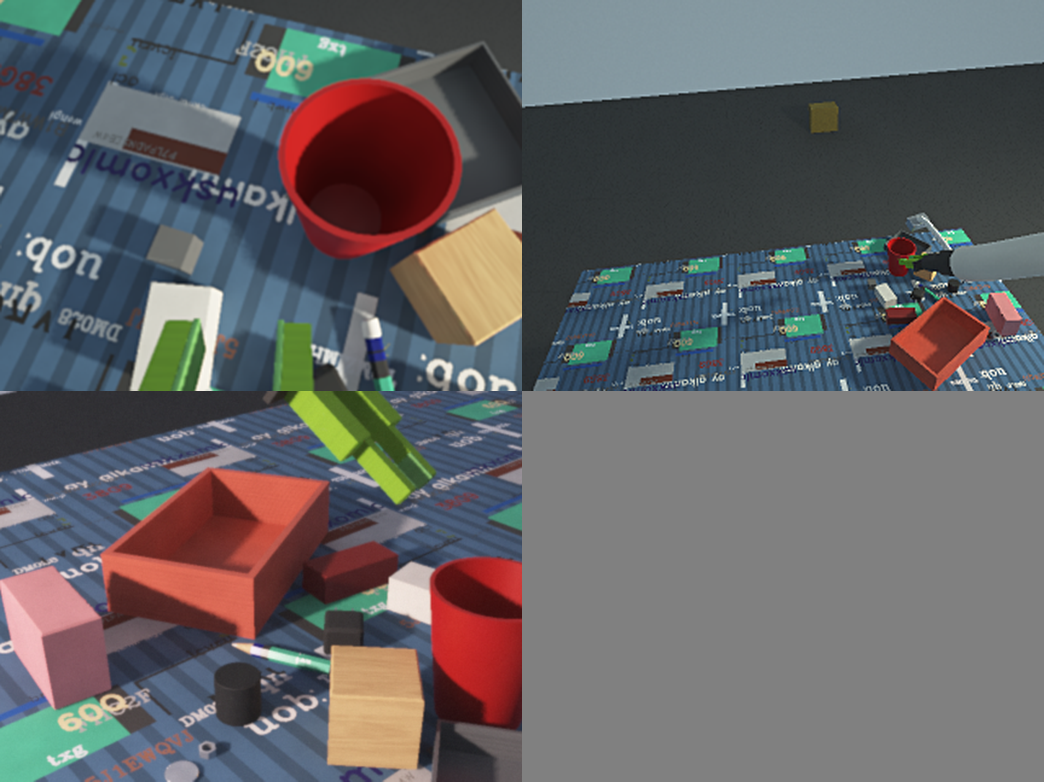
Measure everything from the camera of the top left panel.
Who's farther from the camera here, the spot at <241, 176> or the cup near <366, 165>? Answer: spot at <241, 176>
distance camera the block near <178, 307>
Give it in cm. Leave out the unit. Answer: 19.6
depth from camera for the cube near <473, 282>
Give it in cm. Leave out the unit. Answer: 16.2
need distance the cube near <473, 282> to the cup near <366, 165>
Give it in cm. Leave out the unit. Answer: 8.9
